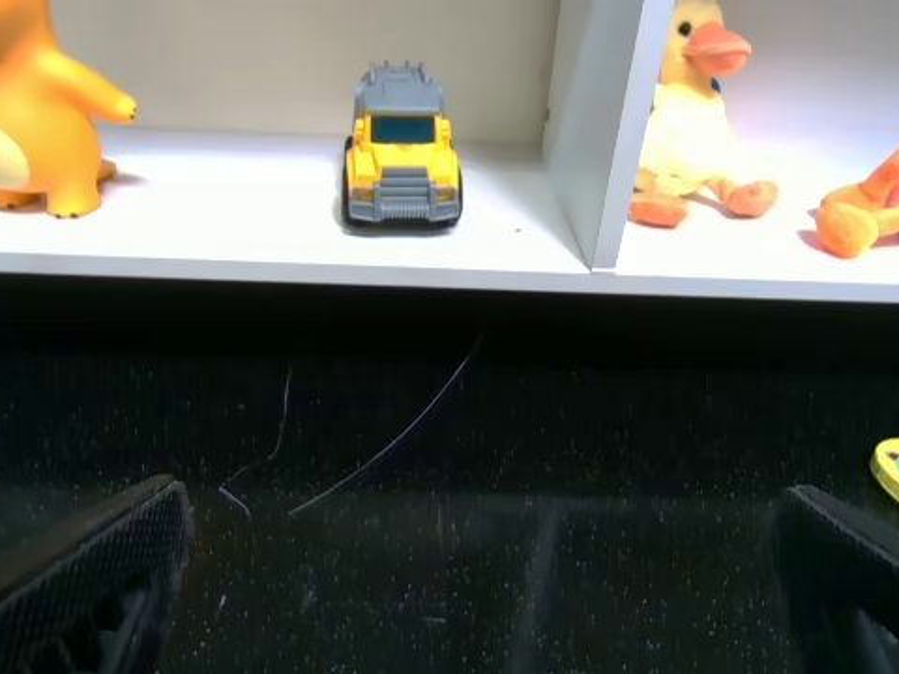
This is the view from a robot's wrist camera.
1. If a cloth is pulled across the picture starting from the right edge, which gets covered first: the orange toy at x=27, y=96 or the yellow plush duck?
the yellow plush duck
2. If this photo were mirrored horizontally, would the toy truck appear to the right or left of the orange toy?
left
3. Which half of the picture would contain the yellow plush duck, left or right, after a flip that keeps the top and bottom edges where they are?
left
